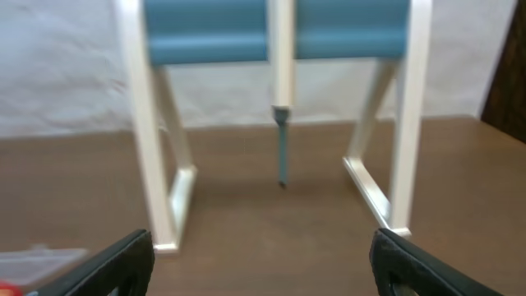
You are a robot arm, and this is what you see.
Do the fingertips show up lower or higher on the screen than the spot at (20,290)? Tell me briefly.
The fingertips are higher in the picture.
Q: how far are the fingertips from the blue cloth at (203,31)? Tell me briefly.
About 0.231 meters straight-line.
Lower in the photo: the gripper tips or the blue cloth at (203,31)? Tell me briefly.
The gripper tips are lower in the photo.
